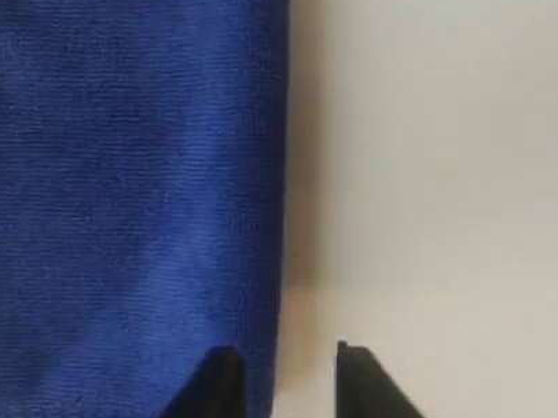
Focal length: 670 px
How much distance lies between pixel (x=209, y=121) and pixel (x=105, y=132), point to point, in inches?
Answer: 1
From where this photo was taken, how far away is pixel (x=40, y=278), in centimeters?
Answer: 17
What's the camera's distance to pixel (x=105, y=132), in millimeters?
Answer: 170
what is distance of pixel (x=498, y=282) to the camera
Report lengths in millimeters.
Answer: 174
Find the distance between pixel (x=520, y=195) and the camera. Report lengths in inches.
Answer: 7
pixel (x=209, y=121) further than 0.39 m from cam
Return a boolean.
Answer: False
